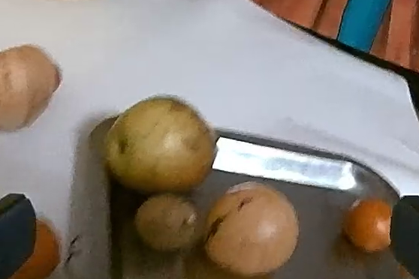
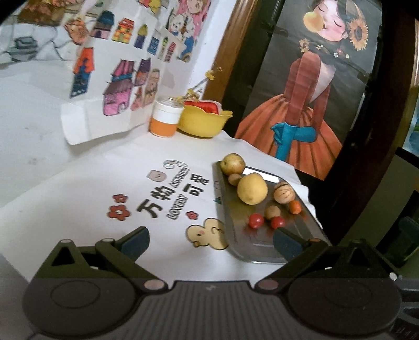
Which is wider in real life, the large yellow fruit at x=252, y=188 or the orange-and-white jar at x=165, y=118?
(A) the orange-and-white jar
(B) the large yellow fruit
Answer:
A
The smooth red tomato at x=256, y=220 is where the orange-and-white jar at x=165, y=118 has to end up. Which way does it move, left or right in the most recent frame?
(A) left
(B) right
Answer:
B
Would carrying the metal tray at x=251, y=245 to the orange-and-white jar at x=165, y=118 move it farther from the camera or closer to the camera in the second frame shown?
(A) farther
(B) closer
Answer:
A
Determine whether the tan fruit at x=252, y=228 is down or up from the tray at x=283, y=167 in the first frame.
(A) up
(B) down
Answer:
B
